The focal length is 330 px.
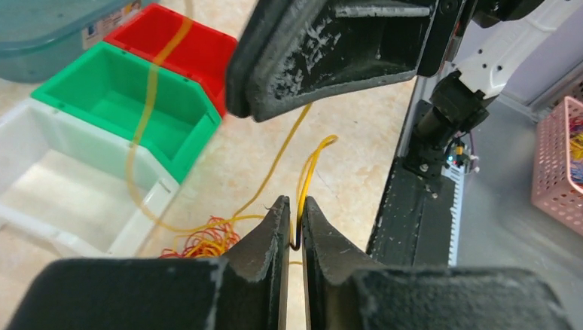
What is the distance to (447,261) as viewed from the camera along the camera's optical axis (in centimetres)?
47.4

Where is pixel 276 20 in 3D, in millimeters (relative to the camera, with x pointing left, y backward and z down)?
(4, -79, -35)

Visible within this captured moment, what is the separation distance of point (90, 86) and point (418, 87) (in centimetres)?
61.7

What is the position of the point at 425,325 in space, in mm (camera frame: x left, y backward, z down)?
(-14, -33, 16)

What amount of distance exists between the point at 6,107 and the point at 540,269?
2.671ft

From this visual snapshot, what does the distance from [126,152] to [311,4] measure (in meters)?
0.342

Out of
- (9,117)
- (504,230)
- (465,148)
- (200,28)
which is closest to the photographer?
(9,117)

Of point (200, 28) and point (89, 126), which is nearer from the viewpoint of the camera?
point (89, 126)

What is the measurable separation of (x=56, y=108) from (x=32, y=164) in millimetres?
86

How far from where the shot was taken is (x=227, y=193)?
44.3cm

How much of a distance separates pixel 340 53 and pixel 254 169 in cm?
38.2

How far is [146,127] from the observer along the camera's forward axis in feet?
1.517

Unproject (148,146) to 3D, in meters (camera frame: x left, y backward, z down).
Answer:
(0.159, -0.362, -0.021)

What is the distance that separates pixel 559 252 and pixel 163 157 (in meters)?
0.649

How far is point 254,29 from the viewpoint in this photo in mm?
79

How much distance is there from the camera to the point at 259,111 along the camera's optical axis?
7.9cm

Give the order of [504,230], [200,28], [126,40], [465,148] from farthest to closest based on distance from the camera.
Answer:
[465,148]
[504,230]
[200,28]
[126,40]

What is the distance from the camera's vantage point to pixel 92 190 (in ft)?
1.290

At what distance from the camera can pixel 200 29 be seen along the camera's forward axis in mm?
504

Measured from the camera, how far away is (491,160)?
63.9 cm

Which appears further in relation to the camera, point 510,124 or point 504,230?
point 510,124

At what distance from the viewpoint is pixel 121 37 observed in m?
0.451

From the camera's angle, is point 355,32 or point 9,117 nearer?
point 355,32
